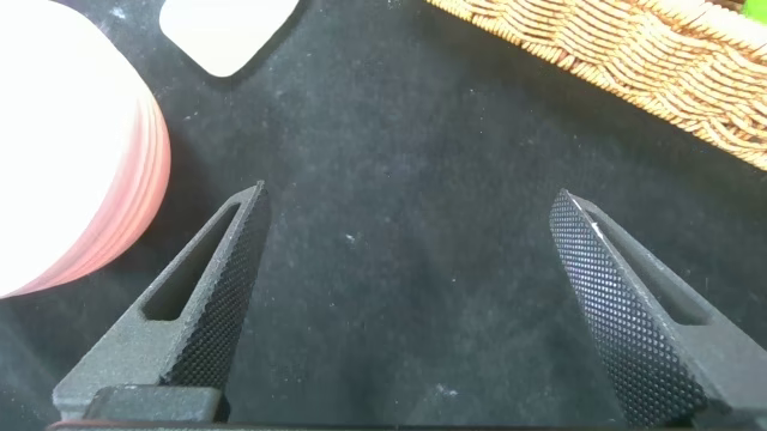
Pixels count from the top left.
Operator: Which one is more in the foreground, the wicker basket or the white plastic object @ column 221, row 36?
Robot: wicker basket
